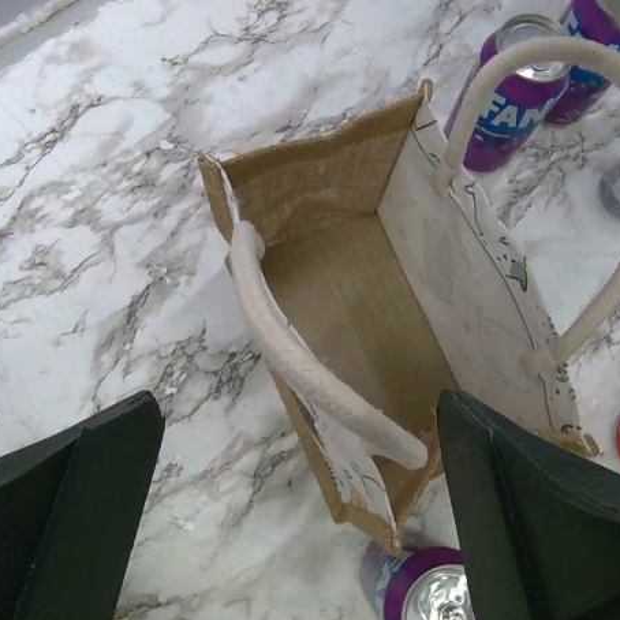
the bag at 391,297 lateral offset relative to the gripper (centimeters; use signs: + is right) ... 6
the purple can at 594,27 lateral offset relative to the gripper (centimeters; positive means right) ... 20
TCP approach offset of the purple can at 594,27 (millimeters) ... 326
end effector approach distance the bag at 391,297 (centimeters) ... 22
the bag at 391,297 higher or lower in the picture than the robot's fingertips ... higher
